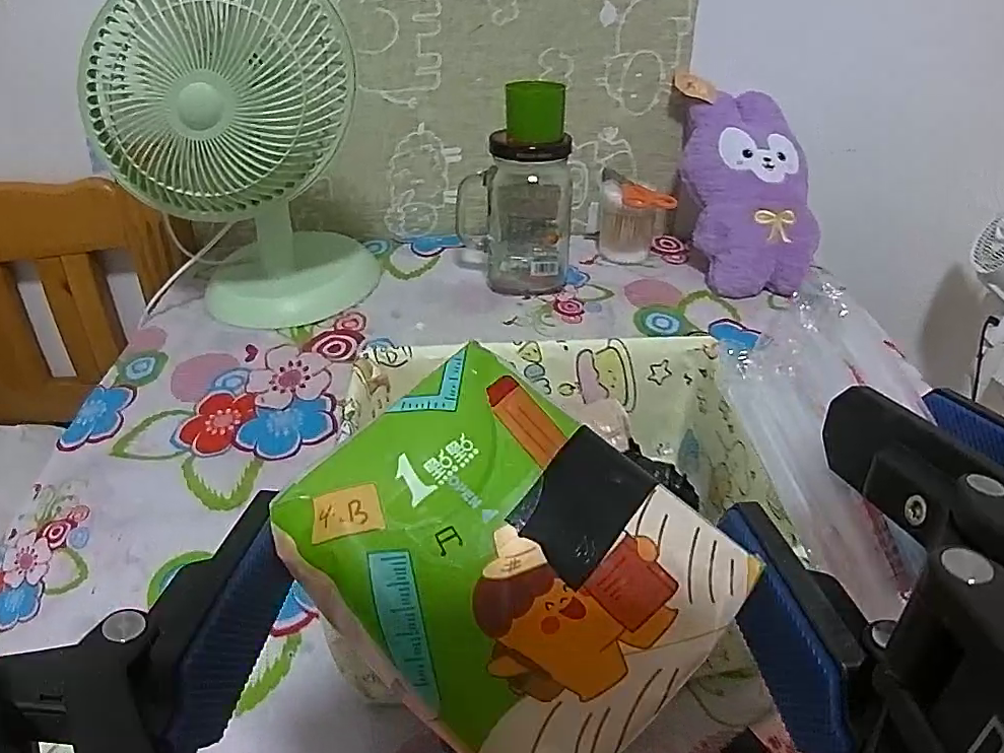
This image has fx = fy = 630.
Input: Is it wrong to say the green desk fan isn't to the left of the purple plush rabbit?
Output: yes
Input: To stretch a string straight from the camera to one object, which needs the shorter string, the green desk fan or the purple plush rabbit?
Output: the green desk fan
Input: If some code reports x(the purple plush rabbit) < x(the green desk fan) for this photo, which way across the image, right or left, does its x-axis run?
Output: left
Input: Suppose we store range-from-camera for the purple plush rabbit and the green desk fan. Which gets the minimum of the two ranges, the purple plush rabbit or the green desk fan?
Output: the green desk fan
